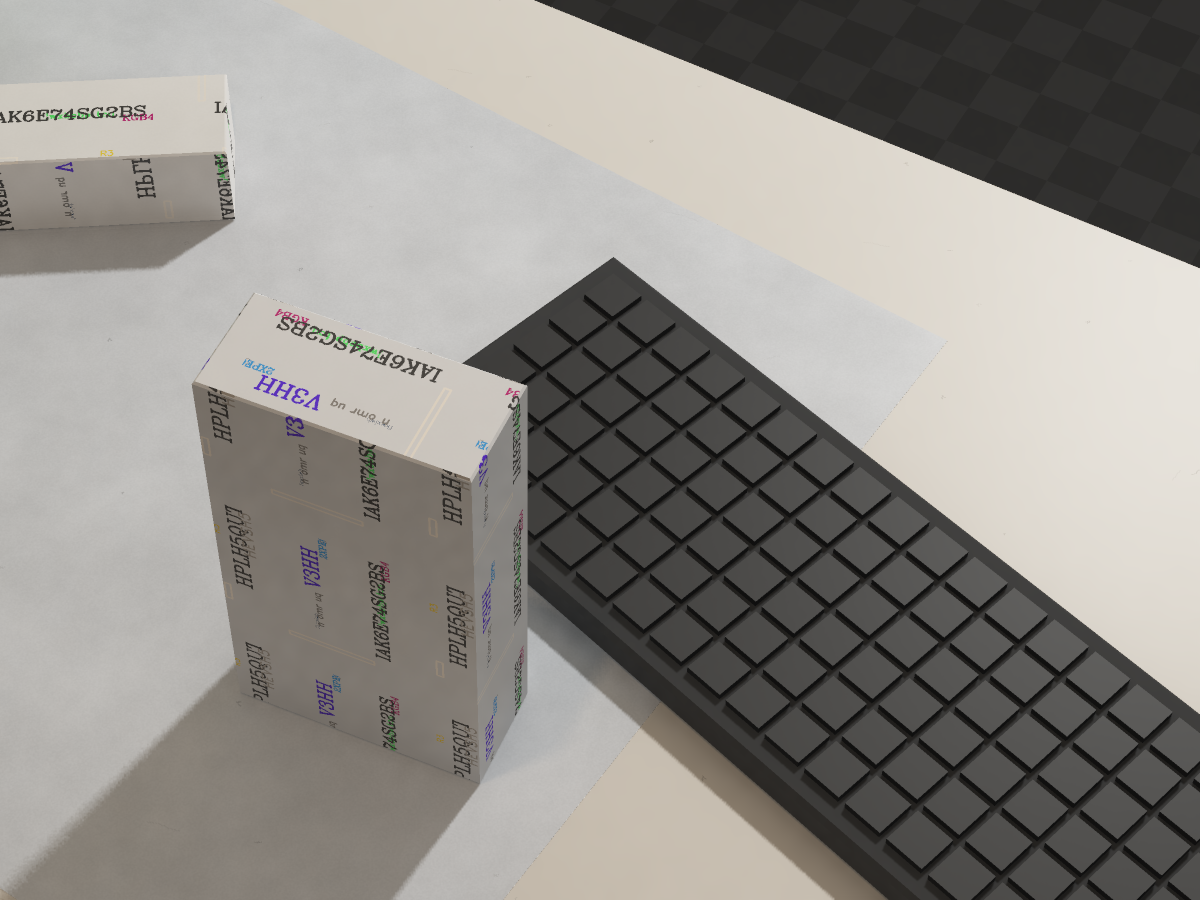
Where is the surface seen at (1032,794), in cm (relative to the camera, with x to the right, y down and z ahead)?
(14.8, 11.8, 90.3)

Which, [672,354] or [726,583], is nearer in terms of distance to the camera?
[726,583]

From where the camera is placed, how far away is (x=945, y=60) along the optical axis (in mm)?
2301

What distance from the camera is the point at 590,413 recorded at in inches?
39.63

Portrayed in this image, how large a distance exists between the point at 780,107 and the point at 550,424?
0.701 ft

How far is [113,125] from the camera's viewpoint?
1061 millimetres

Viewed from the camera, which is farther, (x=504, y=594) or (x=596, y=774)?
(x=596, y=774)

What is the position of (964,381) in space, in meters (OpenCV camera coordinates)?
(0.144, -0.027, 1.039)

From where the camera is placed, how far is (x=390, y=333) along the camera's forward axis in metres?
1.048

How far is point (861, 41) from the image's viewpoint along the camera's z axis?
7.590 feet

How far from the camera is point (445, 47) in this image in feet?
3.773

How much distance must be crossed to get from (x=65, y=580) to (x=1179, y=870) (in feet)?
1.350

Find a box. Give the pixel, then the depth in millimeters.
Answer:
(370, 532), 827 millimeters

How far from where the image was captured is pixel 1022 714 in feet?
3.040

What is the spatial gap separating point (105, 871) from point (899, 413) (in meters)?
0.351

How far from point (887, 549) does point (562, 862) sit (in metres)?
0.170

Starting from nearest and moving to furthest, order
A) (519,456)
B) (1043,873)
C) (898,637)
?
(519,456), (1043,873), (898,637)

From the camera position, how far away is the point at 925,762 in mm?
910
